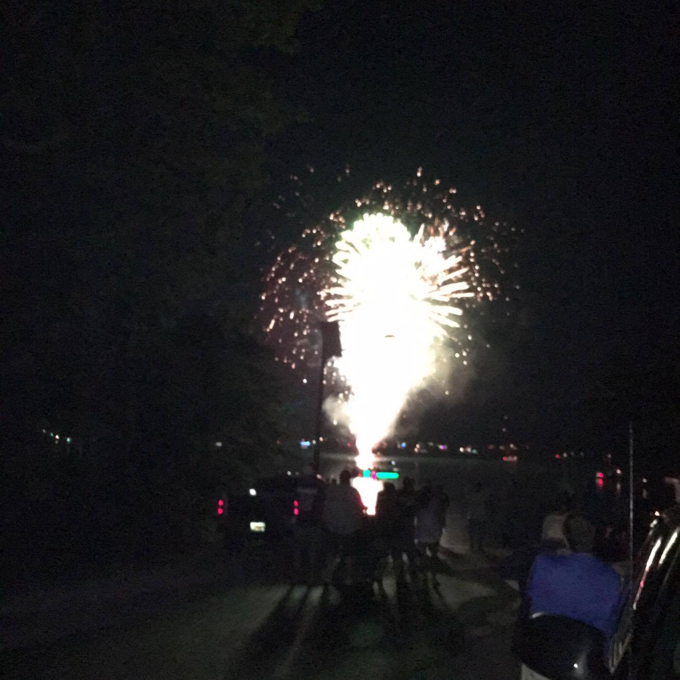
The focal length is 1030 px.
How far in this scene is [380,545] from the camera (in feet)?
59.0

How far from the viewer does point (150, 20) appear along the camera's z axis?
14.8 metres

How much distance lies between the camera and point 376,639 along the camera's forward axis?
1163 cm

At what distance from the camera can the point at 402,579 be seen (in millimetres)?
17000

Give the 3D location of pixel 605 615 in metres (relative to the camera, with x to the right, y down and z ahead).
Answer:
(1.47, 1.52, 5.70)

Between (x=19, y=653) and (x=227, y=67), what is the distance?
9.45m

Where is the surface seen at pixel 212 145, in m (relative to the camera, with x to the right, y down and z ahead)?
(-2.02, -3.09, 16.28)

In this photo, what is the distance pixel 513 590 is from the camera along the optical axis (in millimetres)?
16156

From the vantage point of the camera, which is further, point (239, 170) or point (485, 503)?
point (485, 503)

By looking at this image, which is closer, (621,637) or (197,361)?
(621,637)

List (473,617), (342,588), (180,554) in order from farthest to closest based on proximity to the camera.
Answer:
(180,554), (342,588), (473,617)

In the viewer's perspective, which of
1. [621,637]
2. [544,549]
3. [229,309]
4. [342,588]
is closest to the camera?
[621,637]

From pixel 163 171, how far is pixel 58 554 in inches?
254

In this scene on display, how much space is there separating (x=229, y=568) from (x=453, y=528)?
17944mm

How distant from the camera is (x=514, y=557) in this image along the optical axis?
7520mm

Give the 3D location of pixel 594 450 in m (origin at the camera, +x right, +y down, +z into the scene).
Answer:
(9.57, 4.17, 38.66)

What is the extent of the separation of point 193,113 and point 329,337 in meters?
10.9

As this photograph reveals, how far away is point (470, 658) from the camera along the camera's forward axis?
10.6 meters

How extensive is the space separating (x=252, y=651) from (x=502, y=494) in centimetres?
4069

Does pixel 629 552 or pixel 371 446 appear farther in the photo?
pixel 371 446

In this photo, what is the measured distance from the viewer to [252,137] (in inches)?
661

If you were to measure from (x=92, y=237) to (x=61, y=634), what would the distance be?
20.4ft

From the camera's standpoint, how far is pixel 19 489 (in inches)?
615
